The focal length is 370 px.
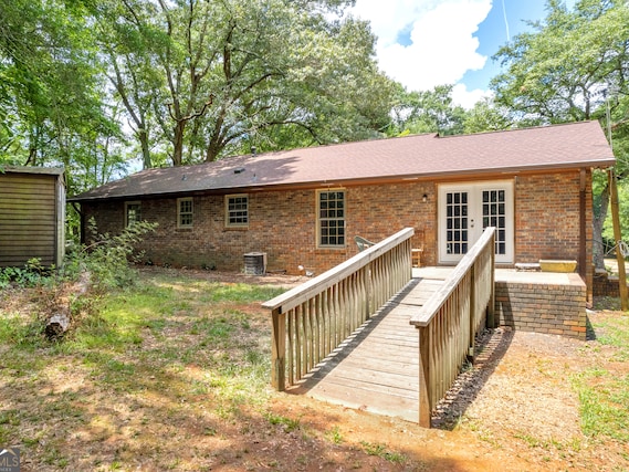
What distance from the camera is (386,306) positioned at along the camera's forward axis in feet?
18.8

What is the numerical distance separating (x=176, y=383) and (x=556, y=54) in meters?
19.7

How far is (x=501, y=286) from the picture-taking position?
6124 mm

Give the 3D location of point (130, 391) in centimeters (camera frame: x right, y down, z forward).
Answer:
(-173, 147, 344)

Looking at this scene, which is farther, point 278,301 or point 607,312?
point 607,312

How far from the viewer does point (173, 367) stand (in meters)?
4.08

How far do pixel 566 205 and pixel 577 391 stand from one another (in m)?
5.68

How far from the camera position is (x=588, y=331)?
6.11m

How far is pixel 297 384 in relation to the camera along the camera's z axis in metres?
3.82

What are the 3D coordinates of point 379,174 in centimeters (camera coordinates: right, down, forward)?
(170, -162, 979)

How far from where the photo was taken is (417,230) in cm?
960

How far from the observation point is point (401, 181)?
9.72 m

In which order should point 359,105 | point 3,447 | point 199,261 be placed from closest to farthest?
point 3,447 < point 199,261 < point 359,105

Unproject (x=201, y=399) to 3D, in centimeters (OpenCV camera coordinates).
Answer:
(-103, 150, 336)

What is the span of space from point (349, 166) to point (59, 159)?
16.9 metres

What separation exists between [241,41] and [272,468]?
1893 cm

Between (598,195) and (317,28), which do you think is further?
(598,195)

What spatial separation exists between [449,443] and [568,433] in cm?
103

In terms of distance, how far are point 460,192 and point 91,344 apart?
27.4 feet

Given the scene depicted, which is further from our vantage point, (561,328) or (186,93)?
(186,93)

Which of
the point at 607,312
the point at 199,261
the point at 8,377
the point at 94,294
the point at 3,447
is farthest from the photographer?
the point at 199,261

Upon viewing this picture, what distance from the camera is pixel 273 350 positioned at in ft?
11.8

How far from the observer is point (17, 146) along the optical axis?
2117cm
